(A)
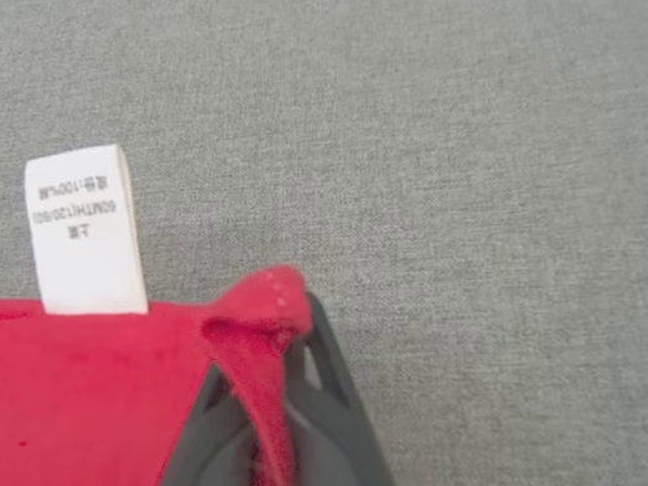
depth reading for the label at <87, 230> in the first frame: 0.118 meters.
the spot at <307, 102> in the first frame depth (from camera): 0.187 meters.
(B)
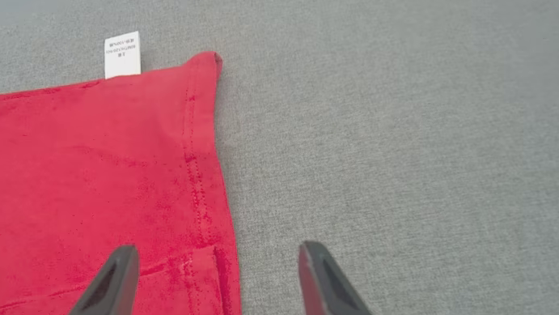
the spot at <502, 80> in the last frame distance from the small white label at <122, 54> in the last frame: 0.240 meters.
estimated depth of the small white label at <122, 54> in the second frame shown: 0.280 meters.
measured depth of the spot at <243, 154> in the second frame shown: 0.230 meters.
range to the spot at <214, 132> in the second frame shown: 0.229 meters.
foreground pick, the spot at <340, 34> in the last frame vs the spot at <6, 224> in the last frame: The spot at <6, 224> in the last frame.
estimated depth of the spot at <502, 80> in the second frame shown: 0.245 meters.
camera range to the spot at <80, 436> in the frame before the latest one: 0.138 meters.
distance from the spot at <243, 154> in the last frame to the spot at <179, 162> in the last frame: 0.036 meters.
